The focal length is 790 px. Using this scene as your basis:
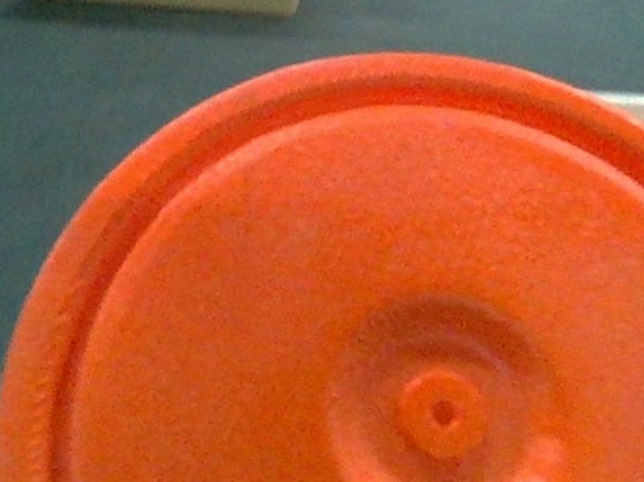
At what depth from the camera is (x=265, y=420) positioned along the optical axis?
0.284 ft

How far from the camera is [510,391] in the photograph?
0.09 metres

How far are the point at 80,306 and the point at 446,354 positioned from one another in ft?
0.13

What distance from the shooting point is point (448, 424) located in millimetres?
88

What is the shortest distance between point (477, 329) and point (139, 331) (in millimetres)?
37

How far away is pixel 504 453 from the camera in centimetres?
8.9

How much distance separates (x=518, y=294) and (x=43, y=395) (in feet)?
0.17

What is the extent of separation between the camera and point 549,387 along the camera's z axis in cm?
9.0

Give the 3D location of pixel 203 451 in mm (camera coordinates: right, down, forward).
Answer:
(-13, 23, 86)

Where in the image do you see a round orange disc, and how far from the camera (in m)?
(438, 372), 0.089 m

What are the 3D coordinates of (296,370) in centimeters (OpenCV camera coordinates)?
(-0.3, 1.4, 8.7)

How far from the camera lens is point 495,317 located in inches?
3.50

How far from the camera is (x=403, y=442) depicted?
0.290 feet

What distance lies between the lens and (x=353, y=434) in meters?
0.09
